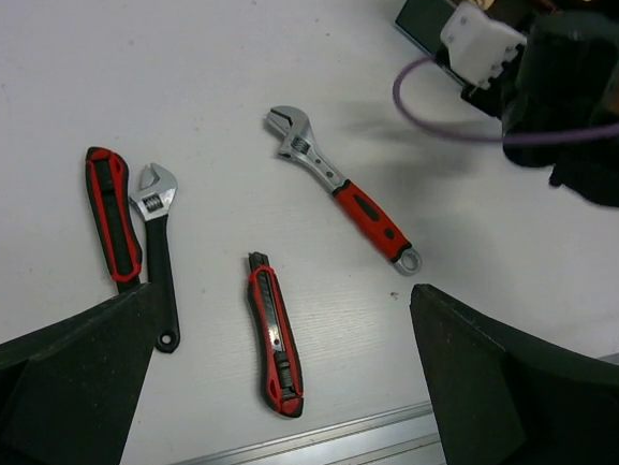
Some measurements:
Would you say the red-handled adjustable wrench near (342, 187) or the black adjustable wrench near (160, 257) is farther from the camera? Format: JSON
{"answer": "red-handled adjustable wrench"}

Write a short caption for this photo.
Hand tools laid out on a white surface beneath a robot gripper.

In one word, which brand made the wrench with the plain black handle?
Unknown

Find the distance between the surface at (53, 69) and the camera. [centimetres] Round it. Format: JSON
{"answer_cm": 44}

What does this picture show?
It shows two adjustable wrenches and two red and black utility knives on a white surface, with dark gripper fingers at the bottom corners and a blurry dark device with a purple cable at the upper right.

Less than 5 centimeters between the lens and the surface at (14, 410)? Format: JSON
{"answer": false}

